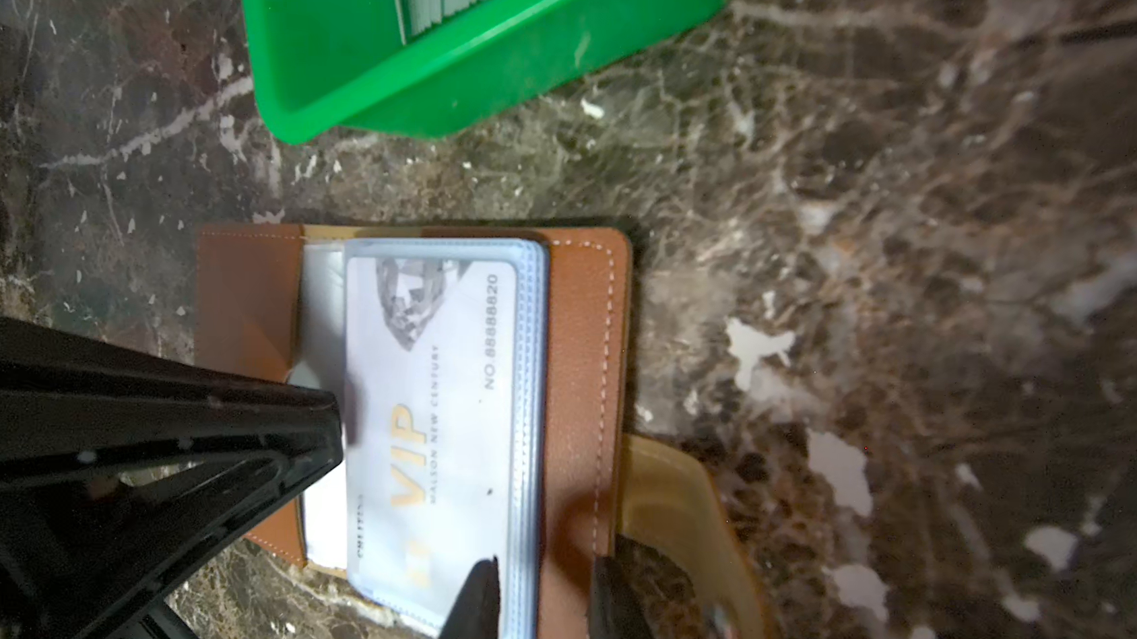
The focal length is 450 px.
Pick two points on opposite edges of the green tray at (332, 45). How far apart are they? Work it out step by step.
Real size ≈ 9.0 cm
Opposite edges: (246, 24), (697, 24)
Size in the image = 697 - 246 = 451 px
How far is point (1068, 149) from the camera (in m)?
0.066
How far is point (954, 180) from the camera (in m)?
0.072
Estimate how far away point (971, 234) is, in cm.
7.2
